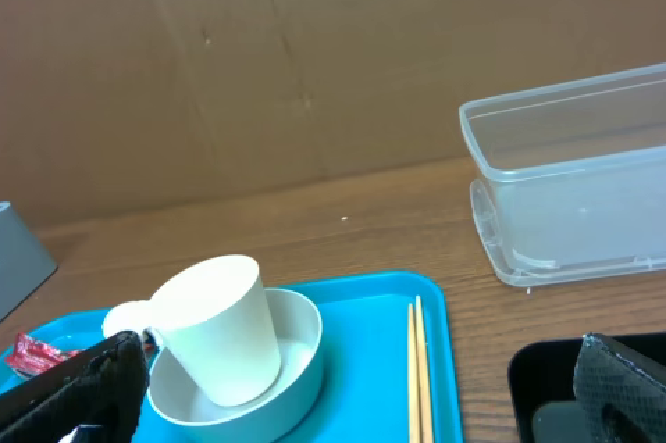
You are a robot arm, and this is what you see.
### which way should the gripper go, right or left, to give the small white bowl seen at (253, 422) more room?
Right

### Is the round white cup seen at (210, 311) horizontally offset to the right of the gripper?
No

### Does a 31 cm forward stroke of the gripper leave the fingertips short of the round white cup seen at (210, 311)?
No

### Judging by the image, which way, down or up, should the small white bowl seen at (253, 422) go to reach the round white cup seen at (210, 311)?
Up

